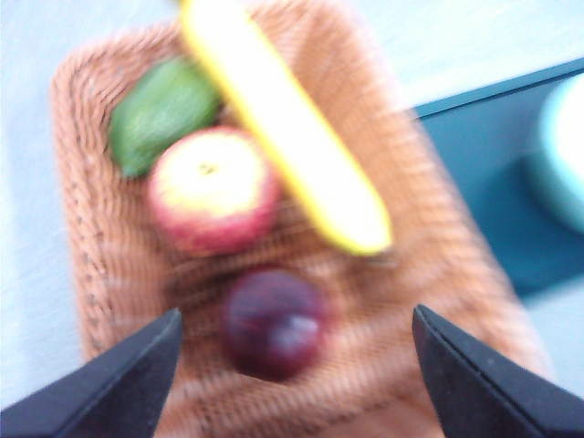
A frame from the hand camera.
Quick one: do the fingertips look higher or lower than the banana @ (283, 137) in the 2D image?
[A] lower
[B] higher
[A]

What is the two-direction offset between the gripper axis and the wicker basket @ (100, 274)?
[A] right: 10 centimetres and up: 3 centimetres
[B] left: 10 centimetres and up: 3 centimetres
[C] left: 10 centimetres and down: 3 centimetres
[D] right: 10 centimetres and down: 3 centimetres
[C]

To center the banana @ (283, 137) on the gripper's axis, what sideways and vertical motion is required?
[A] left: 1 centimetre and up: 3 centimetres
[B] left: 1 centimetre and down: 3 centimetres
[A]

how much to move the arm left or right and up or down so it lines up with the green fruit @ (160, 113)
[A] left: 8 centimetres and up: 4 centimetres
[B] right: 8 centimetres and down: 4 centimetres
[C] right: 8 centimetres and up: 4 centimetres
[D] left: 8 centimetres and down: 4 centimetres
[A]

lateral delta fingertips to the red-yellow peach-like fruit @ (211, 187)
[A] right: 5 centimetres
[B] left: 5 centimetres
[B]

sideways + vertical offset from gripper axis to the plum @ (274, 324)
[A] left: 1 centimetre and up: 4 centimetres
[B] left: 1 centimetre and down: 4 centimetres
[B]

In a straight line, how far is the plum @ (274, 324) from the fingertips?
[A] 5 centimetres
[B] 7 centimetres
[B]

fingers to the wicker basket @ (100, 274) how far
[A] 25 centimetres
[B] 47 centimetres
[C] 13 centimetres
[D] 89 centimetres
[C]

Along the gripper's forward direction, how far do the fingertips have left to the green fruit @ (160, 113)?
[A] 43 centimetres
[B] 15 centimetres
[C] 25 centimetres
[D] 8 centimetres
[B]

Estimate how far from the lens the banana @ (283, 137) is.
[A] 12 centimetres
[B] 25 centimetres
[B]

